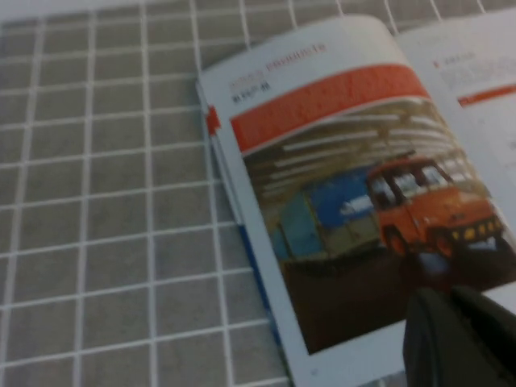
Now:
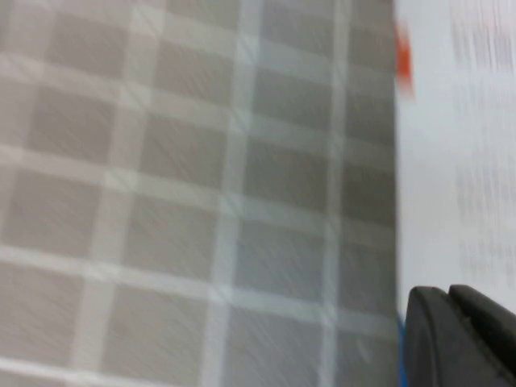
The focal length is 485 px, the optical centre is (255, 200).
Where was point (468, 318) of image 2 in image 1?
on the gripper
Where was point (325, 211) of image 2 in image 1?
[202, 136]
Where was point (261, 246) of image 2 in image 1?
[169, 164]
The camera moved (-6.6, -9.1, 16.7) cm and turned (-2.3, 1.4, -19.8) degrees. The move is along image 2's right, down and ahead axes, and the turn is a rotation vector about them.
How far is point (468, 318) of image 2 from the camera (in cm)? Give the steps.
Match in image 1: it moves with the camera, so can't triangulate
Depth by eye ≈ 9.3 cm
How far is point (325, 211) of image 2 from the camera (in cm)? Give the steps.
Match in image 1: (202, 136)
Lens distortion: small
With the camera's turn undone = (202, 136) rotated by (2.3, -1.4, 19.8) degrees = (218, 100)
Disparity in y = 100 - 211 = -111 px
Pixels from centre = 100 - 200 = -100 px
Depth = (focal length · move down - pixels from centre · move ahead) / disparity = (485 · (-9.1) - (-100) · 16.7) / (-111) = (-4413.5 - (-1670)) / (-111) = -2743.5 / (-111) = 24.7 cm
